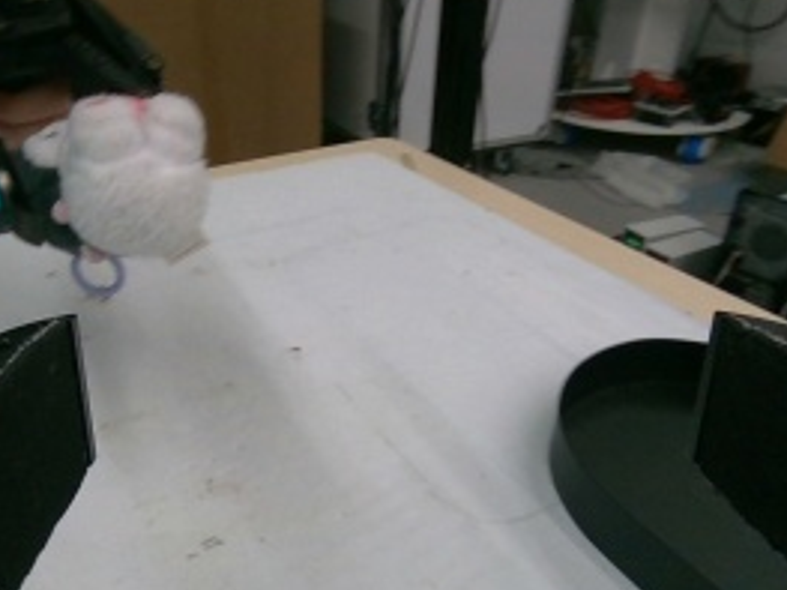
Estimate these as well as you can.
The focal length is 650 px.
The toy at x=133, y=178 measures 4.7 centimeters across.
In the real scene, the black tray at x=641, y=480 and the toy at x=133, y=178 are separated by 26.0 centimeters, point to point.
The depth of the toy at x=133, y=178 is 20.7 centimeters.
